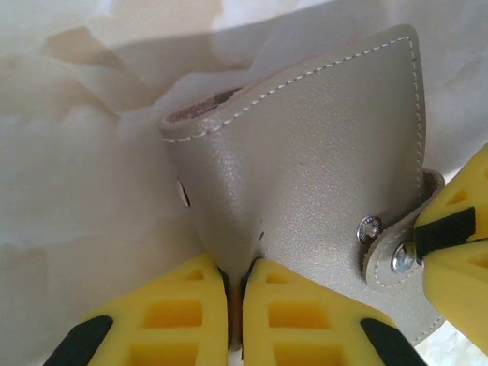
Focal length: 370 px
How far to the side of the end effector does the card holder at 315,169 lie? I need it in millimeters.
19mm to the right
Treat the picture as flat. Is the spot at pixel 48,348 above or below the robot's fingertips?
below
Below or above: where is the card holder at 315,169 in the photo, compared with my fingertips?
above
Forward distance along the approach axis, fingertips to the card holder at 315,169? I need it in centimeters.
0.7cm
